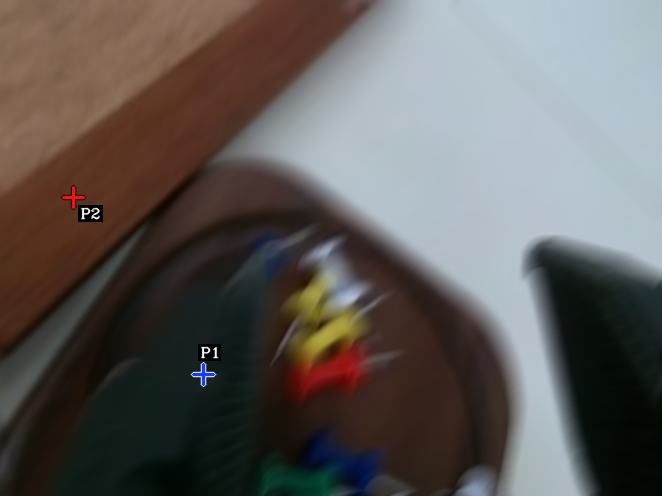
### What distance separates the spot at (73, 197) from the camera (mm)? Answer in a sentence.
The spot at (73, 197) has a depth from the camera of 111mm.

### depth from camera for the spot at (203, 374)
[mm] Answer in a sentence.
By my estimate, the spot at (203, 374) is 67mm from the camera.

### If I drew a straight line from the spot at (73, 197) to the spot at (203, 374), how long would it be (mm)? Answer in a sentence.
The actual distance between the spot at (73, 197) and the spot at (203, 374) is close to 58mm.

